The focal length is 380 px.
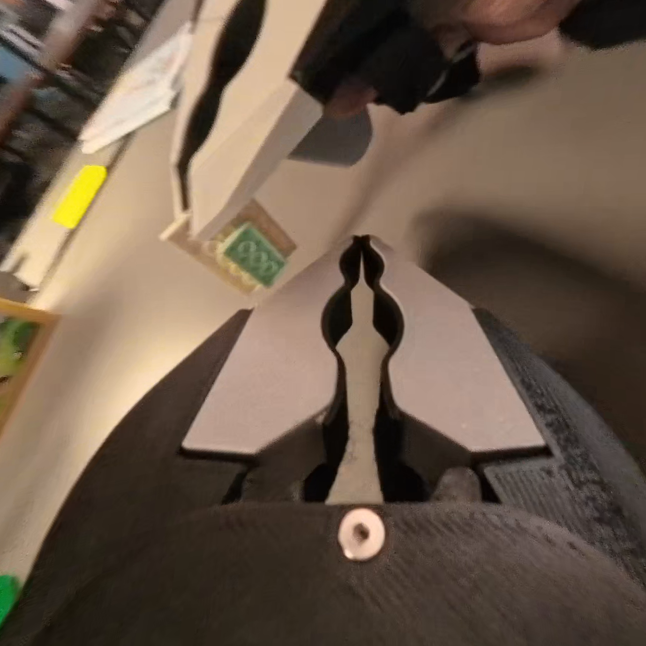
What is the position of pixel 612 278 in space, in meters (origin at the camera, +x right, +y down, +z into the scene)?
(0.097, -0.015, 0.115)

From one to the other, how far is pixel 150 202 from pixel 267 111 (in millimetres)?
285

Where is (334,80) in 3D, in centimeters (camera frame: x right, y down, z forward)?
(0.3, -6.8, 9.8)

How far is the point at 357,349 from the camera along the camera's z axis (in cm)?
16.9

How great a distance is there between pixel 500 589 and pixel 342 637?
0.063 ft

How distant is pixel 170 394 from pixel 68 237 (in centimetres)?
44.3

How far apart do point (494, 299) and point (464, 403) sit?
8.0 centimetres

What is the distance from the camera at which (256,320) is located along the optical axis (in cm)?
9.5

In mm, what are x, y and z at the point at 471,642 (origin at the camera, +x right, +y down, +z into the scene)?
(17, 35, 45)

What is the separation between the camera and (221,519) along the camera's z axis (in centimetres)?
5.7

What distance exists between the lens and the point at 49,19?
11.869 feet

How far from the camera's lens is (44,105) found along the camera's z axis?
182.17 inches

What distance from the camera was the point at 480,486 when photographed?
0.209 ft

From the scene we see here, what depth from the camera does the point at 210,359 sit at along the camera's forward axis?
8.6cm

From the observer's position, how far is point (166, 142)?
1.212ft

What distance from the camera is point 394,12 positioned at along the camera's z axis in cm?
9.1
